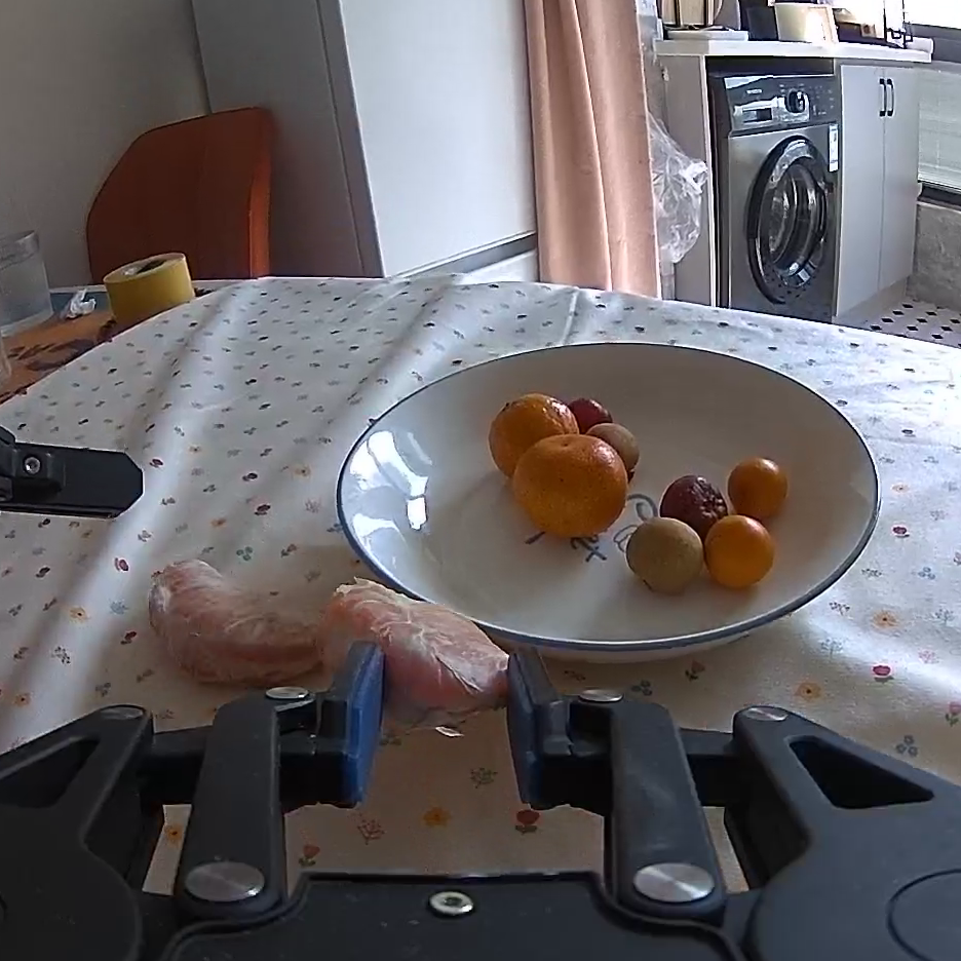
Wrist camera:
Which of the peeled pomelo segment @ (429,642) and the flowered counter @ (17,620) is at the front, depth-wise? The peeled pomelo segment sits closer.
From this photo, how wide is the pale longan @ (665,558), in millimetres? roughly 28 millimetres
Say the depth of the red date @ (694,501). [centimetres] Around 27.7 centimetres.
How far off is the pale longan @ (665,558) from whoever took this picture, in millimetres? Its depth is about 258 millimetres.
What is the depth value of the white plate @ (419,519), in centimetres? About 31.3 centimetres from the camera.
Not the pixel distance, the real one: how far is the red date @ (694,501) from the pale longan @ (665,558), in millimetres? Just about 31 millimetres.
